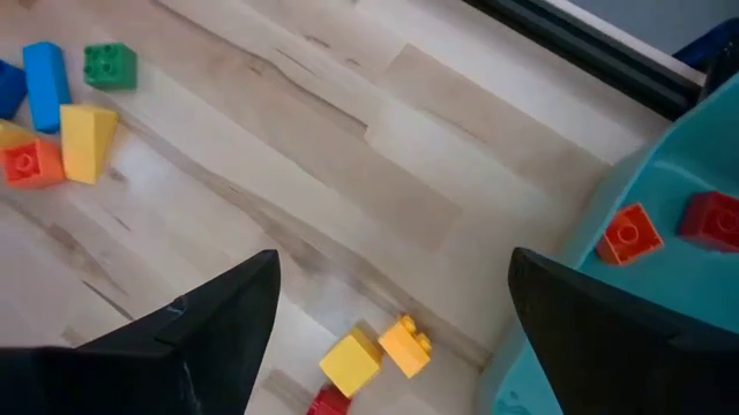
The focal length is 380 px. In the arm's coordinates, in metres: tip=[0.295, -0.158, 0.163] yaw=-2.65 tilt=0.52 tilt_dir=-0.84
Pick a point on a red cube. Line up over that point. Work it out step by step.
Red cube: pixel (709, 225)
Spot straight below the gripper: (414, 263)
Gap right in the image ≈ 0.195 m
Gap up in the image ≈ 0.025 m
Image right, in the arm's axes = (cos(yaw), sin(yaw)) = (cos(-2.65), sin(-2.65)) = (-0.882, -0.472)
Image up, in the arm's axes = (-sin(yaw), cos(yaw)) = (0.472, -0.882)
Move = gap right × image right + gap up × image up = 0.195 × (-0.882, -0.472) + 0.025 × (0.472, -0.882) = (-0.160, -0.114) m
Target = tip + move = (0.295, -0.158) + (-0.160, -0.114) = (0.135, -0.272) m
Distance to move = √((-0.160)² + (-0.114)²) = 0.196 m
Lined up already (within 0.02 m)? 0.196 ≥ 0.02, so no
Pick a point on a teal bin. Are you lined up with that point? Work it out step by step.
Teal bin: pixel (684, 276)
Spot straight below the gripper: (414, 263)
Gap right in the image ≈ 0.186 m
Gap up in the image ≈ -0.009 m
Image right, in the arm's axes = (cos(yaw), sin(yaw)) = (cos(-2.65), sin(-2.65)) = (-0.882, -0.472)
Image up, in the arm's axes = (-sin(yaw), cos(yaw)) = (0.472, -0.882)
Move = gap right × image right + gap up × image up = 0.186 × (-0.882, -0.472) + (-0.009) × (0.472, -0.882) = (-0.168, -0.080) m
Target = tip + move = (0.295, -0.158) + (-0.168, -0.080) = (0.127, -0.238) m
Distance to move = √((-0.168)² + (-0.080)²) = 0.186 m
Lined up (within 0.02 m)? 0.186 ≥ 0.02, so no
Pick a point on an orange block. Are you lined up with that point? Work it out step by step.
Orange block: pixel (35, 171)
Spot straight below the gripper: (414, 263)
Gap right in the image ≈ -0.296 m
Gap up in the image ≈ 0.072 m
Image right, in the arm's axes = (cos(yaw), sin(yaw)) = (cos(-2.65), sin(-2.65)) = (-0.882, -0.472)
Image up, in the arm's axes = (-sin(yaw), cos(yaw)) = (0.472, -0.882)
Move = gap right × image right + gap up × image up = -0.296 × (-0.882, -0.472) + 0.072 × (0.472, -0.882) = (0.295, 0.076) m
Target = tip + move = (0.295, -0.158) + (0.295, 0.076) = (0.590, -0.082) m
Distance to move = √(0.295² + 0.076²) = 0.305 m
Lined up (within 0.02 m)? 0.305 ≥ 0.02, so no
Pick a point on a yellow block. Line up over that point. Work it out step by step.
Yellow block: pixel (88, 121)
Spot straight below the gripper: (414, 263)
Gap right in the image ≈ -0.253 m
Gap up in the image ≈ 0.112 m
Image right, in the arm's axes = (cos(yaw), sin(yaw)) = (cos(-2.65), sin(-2.65)) = (-0.882, -0.472)
Image up, in the arm's axes = (-sin(yaw), cos(yaw)) = (0.472, -0.882)
Move = gap right × image right + gap up × image up = -0.253 × (-0.882, -0.472) + 0.112 × (0.472, -0.882) = (0.276, 0.021) m
Target = tip + move = (0.295, -0.158) + (0.276, 0.021) = (0.571, -0.137) m
Distance to move = √(0.276² + 0.021²) = 0.277 m
Lined up already (within 0.02 m)? 0.277 ≥ 0.02, so no
